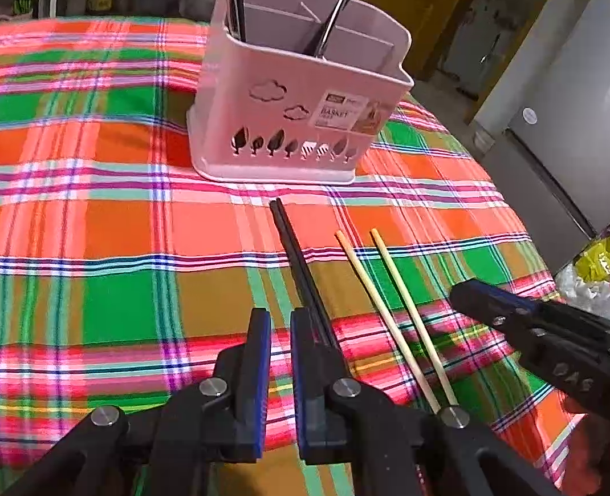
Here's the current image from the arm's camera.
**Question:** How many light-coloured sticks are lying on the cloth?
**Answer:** There are two light-coloured sticks on the cloth.

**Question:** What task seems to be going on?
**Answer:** Sorting chopsticks into a basket

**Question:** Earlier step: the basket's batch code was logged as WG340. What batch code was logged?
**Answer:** WG340

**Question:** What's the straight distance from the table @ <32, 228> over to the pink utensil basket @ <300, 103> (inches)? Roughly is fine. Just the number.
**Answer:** 8

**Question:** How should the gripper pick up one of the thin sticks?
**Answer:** Close the jaws gently across its narrow width near the middle, then lift it straight up.

